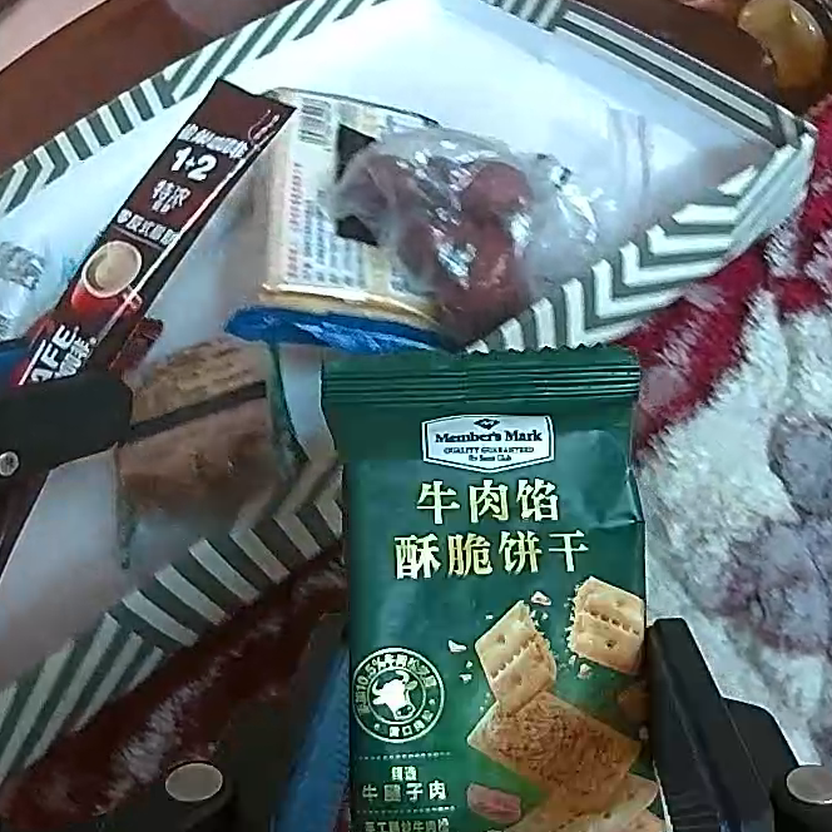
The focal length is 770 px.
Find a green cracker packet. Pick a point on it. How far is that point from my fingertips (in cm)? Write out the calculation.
Where the fingertips would meet: pixel (505, 670), depth ≈ 12.9 cm
Green cracker packet: pixel (505, 800), depth ≈ 10.4 cm
Ahead = object depth - fingertip depth = 10.4 - 12.9 = -2.5 cm
Right of the fingertips ≈ 0.0 cm
Down from the fingertips ≈ 1.3 cm
Straight-line distance = sqrt(ahead^2 + right^2 + down^2) = sqrt((-2.5)^2 + 0.0^2 + 1.3^2) = 2.8 cm
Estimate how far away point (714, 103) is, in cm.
24.6
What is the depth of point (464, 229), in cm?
20.2
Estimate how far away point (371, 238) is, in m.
0.218
